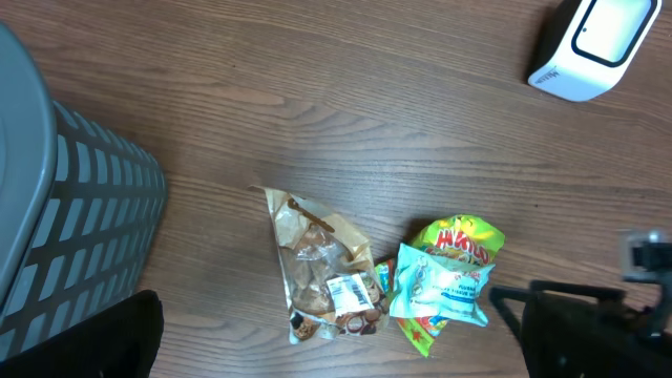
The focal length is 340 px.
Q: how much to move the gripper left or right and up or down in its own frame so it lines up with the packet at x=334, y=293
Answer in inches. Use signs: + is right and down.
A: [-0.2, 8.2]
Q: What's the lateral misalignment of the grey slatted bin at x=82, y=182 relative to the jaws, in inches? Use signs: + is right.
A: -6.2
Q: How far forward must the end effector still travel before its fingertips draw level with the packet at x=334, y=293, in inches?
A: 9.0
